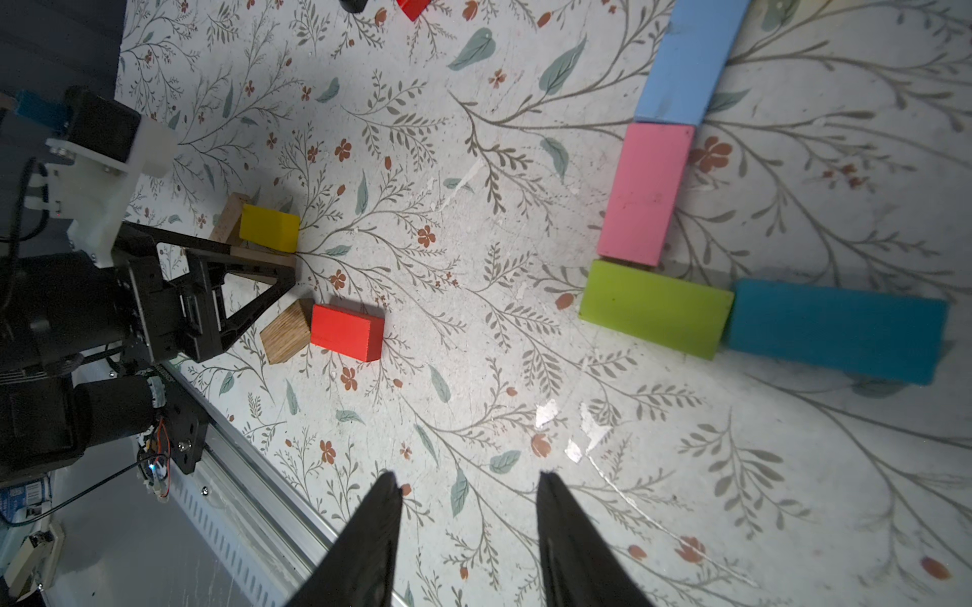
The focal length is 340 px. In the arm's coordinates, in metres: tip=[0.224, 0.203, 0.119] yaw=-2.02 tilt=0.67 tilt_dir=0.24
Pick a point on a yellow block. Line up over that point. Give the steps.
Yellow block: pixel (268, 226)
Going straight down, the gripper lands at: (559, 400)
Error right in the image: about -0.240 m
Error up in the image: about 0.112 m
Image right, in the arm's axes = (cos(yaw), sin(yaw)) = (cos(-2.02), sin(-2.02)) = (-0.434, -0.901)
Image up, in the arm's axes = (-sin(yaw), cos(yaw)) = (0.901, -0.434)
Move = error right * image right + error up * image up = -0.240 * (-0.434, -0.901) + 0.112 * (0.901, -0.434) = (0.205, 0.168) m
Target = tip + move = (0.224, 0.203) + (0.205, 0.168) = (0.429, 0.371) m
Distance to move = sqrt(0.205^2 + 0.168^2) = 0.265 m
Lined up to begin with (within 0.02 m)? 0.265 >= 0.02, so no
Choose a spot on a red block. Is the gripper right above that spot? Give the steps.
Red block: pixel (346, 332)
Going straight down, the gripper lands at: (559, 400)
Error right in the image: about -0.151 m
Error up in the image: about 0.032 m
Image right, in the arm's axes = (cos(yaw), sin(yaw)) = (cos(-2.02), sin(-2.02)) = (-0.434, -0.901)
Image up, in the arm's axes = (-sin(yaw), cos(yaw)) = (0.901, -0.434)
Move = error right * image right + error up * image up = -0.151 * (-0.434, -0.901) + 0.032 * (0.901, -0.434) = (0.094, 0.122) m
Target = tip + move = (0.224, 0.203) + (0.094, 0.122) = (0.318, 0.325) m
Distance to move = sqrt(0.094^2 + 0.122^2) = 0.154 m
Lined up (within 0.02 m)? 0.154 >= 0.02, so no
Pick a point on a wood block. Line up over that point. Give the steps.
Wood block: pixel (666, 310)
Going straight down, the gripper lands at: (559, 400)
Error right in the image: about 0.052 m
Error up in the image: about 0.048 m
Image right, in the arm's axes = (cos(yaw), sin(yaw)) = (cos(-2.02), sin(-2.02)) = (-0.434, -0.901)
Image up, in the arm's axes = (-sin(yaw), cos(yaw)) = (0.901, -0.434)
Move = error right * image right + error up * image up = 0.052 * (-0.434, -0.901) + 0.048 * (0.901, -0.434) = (0.021, -0.068) m
Target = tip + move = (0.224, 0.203) + (0.021, -0.068) = (0.245, 0.135) m
Distance to move = sqrt(0.021^2 + (-0.068)^2) = 0.071 m
Lined up to begin with (within 0.02 m)? 0.071 >= 0.02, so no
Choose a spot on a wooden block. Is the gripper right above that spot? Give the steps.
Wooden block: pixel (656, 144)
Going straight down, the gripper lands at: (559, 400)
Error right in the image: about 0.049 m
Error up in the image: about 0.121 m
Image right, in the arm's axes = (cos(yaw), sin(yaw)) = (cos(-2.02), sin(-2.02)) = (-0.434, -0.901)
Image up, in the arm's axes = (-sin(yaw), cos(yaw)) = (0.901, -0.434)
Move = error right * image right + error up * image up = 0.049 * (-0.434, -0.901) + 0.121 * (0.901, -0.434) = (0.088, -0.097) m
Target = tip + move = (0.224, 0.203) + (0.088, -0.097) = (0.312, 0.106) m
Distance to move = sqrt(0.088^2 + (-0.097)^2) = 0.131 m
Lined up (within 0.02 m)? 0.131 >= 0.02, so no
